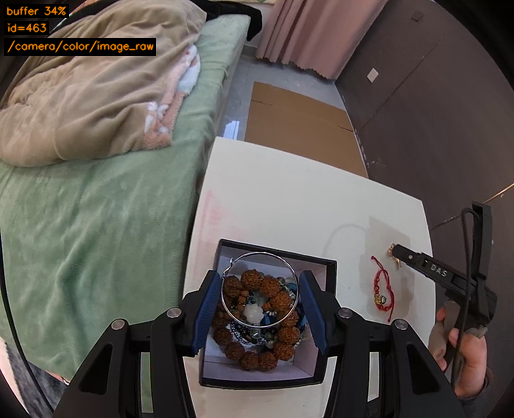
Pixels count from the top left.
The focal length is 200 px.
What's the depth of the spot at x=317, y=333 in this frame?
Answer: 7.3 centimetres.
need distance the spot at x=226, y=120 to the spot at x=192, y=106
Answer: 65.5 centimetres.
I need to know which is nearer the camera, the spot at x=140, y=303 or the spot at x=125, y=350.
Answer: The spot at x=125, y=350.
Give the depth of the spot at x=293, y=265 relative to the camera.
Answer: 17.3 centimetres.
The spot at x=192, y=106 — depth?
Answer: 26.9 centimetres.
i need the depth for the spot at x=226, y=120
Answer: 84.9 centimetres.
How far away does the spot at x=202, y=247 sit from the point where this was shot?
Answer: 19.5 centimetres.
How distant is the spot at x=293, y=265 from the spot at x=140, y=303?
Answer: 15.7 centimetres.
